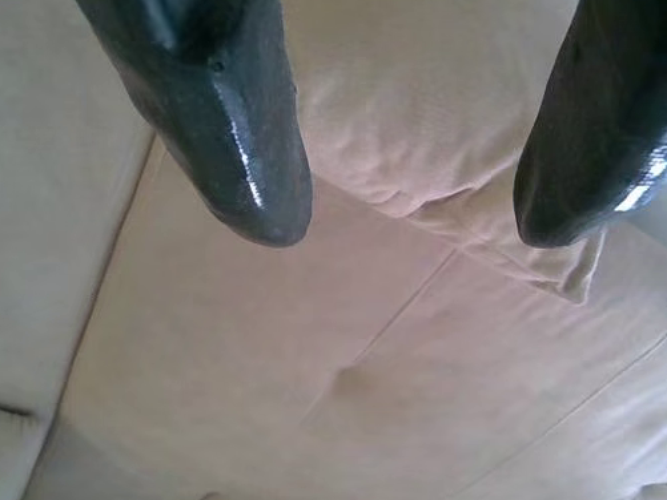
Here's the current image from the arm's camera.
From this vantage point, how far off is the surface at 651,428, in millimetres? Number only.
691
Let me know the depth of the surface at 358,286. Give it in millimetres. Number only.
581
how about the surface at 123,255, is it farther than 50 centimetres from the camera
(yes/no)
yes
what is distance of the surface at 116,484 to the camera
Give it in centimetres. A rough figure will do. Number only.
90
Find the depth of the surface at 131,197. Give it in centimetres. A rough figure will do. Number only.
53
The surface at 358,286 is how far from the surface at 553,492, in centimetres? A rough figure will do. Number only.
52
